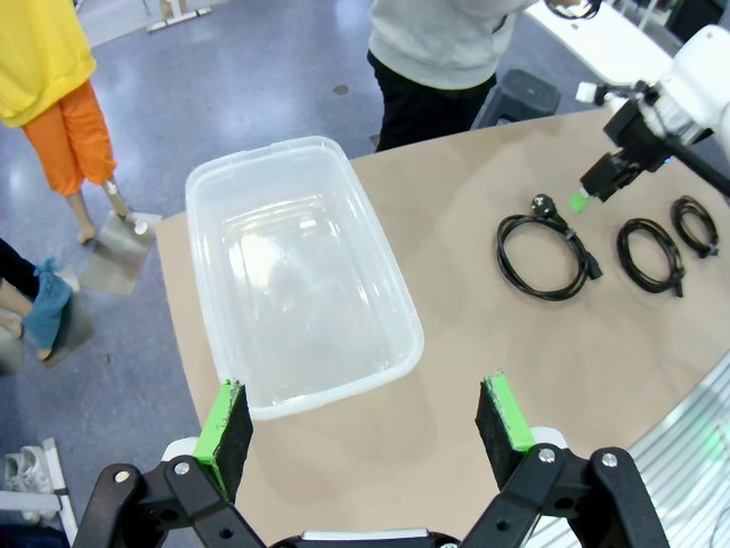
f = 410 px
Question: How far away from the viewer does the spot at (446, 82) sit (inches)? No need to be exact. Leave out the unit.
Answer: 31

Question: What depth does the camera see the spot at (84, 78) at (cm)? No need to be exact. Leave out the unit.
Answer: 95

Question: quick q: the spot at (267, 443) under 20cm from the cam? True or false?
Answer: False

